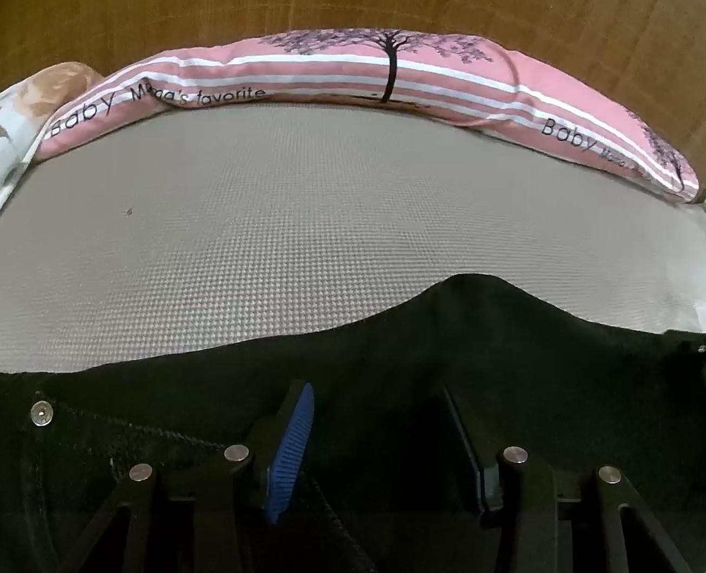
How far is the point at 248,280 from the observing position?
0.173 meters

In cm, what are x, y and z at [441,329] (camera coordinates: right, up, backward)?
(4.4, -2.1, -16.2)

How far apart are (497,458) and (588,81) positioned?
65.7cm

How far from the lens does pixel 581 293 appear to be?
0.682 feet

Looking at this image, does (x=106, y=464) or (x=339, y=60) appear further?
(x=339, y=60)

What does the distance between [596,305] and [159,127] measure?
41.5 centimetres

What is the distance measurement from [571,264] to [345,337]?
198 millimetres

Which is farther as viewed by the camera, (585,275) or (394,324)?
(585,275)

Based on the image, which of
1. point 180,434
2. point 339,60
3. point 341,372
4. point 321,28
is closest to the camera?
point 180,434

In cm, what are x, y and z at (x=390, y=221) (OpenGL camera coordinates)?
(2.5, 4.3, -21.7)

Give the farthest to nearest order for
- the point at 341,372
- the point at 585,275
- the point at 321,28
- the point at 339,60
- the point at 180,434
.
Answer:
the point at 321,28, the point at 339,60, the point at 585,275, the point at 341,372, the point at 180,434

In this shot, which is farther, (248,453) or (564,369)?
(564,369)

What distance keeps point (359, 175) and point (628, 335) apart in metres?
0.240

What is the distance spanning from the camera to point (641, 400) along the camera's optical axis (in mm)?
146

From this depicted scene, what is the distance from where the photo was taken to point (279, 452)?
78 millimetres

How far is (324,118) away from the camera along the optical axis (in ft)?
0.960

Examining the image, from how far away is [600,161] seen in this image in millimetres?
347

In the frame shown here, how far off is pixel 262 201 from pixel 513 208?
0.200m

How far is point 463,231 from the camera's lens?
0.733 ft

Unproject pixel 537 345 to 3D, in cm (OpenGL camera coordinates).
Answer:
(10.4, -3.2, -16.6)

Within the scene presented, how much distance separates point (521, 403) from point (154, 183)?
0.919 feet

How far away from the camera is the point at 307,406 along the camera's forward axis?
109mm

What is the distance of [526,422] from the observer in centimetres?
13.9
